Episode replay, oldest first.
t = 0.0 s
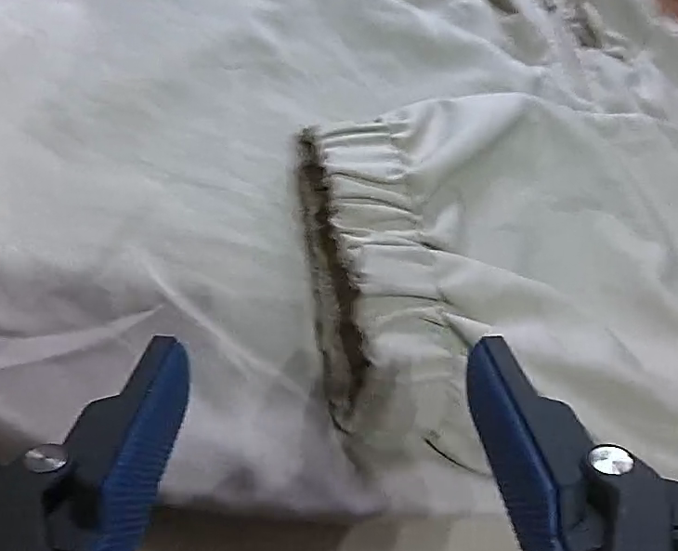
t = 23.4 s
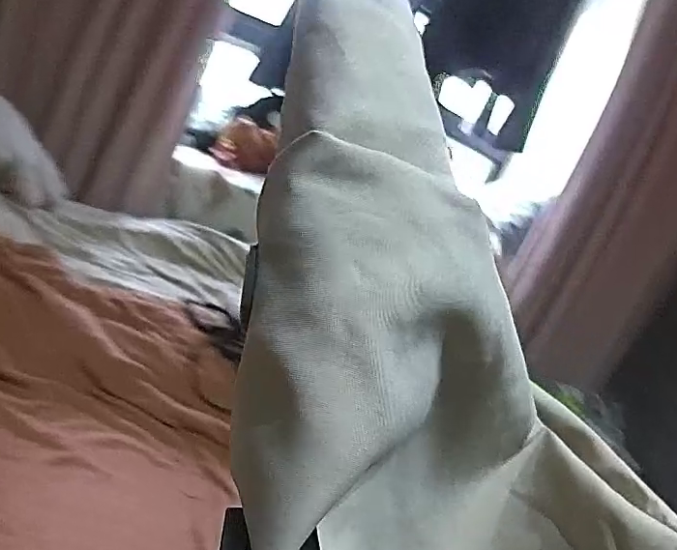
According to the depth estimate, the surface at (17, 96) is 1434mm from the camera.
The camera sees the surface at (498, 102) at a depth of 2151mm.
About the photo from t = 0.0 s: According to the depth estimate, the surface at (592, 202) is 235mm from the camera.
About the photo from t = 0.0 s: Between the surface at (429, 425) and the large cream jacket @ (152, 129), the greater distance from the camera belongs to the large cream jacket @ (152, 129).
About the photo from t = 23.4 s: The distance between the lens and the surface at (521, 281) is 1898mm.
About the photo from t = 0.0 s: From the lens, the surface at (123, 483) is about 79mm away.
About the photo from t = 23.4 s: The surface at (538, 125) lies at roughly 2166mm from the camera.
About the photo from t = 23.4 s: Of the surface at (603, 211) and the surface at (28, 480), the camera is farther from the surface at (603, 211).
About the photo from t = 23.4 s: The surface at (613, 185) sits 1807mm from the camera.
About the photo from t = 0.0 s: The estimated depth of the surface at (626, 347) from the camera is 193mm.
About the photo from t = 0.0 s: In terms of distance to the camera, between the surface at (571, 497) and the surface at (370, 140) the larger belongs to the surface at (370, 140).
